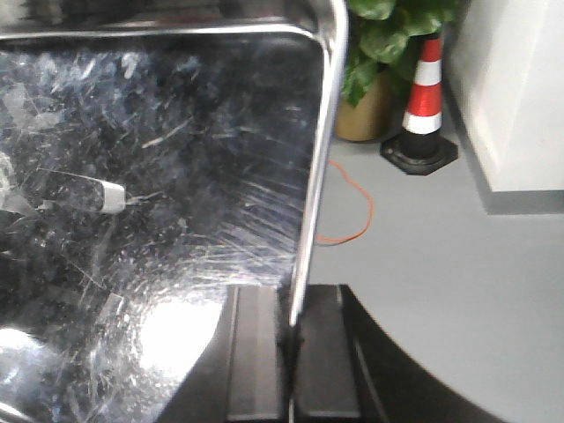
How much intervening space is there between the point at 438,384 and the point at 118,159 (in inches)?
5.41

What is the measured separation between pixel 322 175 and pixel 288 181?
0.045 feet

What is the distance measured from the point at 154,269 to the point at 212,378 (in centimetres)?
6.8

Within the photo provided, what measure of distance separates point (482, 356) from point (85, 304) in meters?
1.085

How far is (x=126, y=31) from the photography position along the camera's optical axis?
0.715ft

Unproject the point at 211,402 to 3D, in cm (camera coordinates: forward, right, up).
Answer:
(7.8, -1.2, -3.7)

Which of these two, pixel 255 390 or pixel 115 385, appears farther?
pixel 115 385

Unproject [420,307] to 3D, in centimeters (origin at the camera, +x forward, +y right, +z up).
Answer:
(111.3, 35.1, -28.1)

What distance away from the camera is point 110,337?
15.4 cm

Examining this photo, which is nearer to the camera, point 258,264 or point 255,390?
point 255,390

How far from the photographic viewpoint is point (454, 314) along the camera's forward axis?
107.2 centimetres

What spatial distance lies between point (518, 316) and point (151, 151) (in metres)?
1.170

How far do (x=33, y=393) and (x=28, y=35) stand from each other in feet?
0.583

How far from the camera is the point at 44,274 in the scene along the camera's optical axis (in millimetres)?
184

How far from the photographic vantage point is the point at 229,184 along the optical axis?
14.2cm

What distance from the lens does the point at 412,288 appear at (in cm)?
114.5

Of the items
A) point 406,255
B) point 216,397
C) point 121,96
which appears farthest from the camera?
point 406,255

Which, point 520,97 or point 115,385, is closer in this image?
point 115,385

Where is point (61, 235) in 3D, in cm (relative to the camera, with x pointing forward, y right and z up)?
(18.0, -9.1, -1.6)

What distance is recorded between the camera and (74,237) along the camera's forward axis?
0.177 m

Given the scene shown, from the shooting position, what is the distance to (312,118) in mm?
164

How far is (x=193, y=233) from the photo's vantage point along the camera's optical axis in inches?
5.72

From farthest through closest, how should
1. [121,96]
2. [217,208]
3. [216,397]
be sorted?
[121,96] → [217,208] → [216,397]
